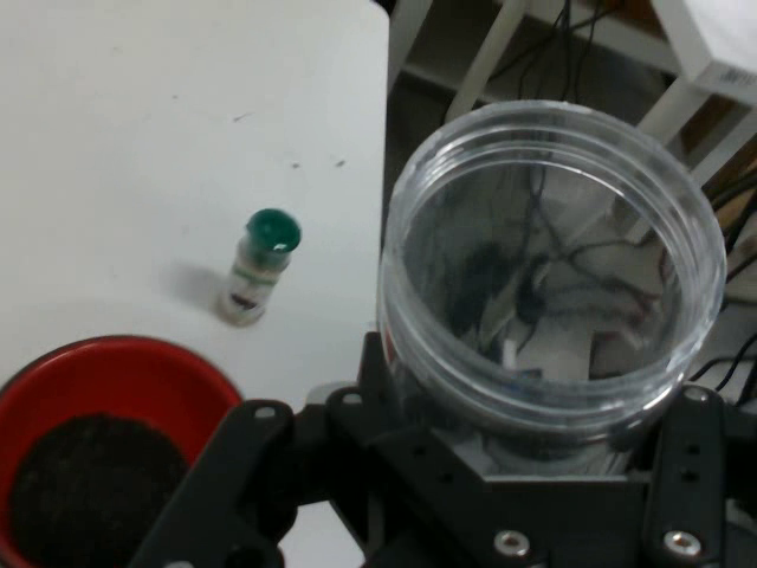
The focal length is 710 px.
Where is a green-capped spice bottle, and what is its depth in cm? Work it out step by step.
Pixel: (275, 236)
Endpoints: (237, 256), (278, 277)
Apparent span = sqrt((278 - 237)^2 + (277 - 256)^2) = 46 px
Physical span ≈ 3.2 cm
Depth = focal length * physical span / apparent span = 710 * 3.2 / 46 = 49.4 cm
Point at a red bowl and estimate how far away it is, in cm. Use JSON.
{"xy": [154, 381], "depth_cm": 45.8}
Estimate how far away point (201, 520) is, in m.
0.109
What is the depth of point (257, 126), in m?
0.671
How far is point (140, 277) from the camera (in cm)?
53.6
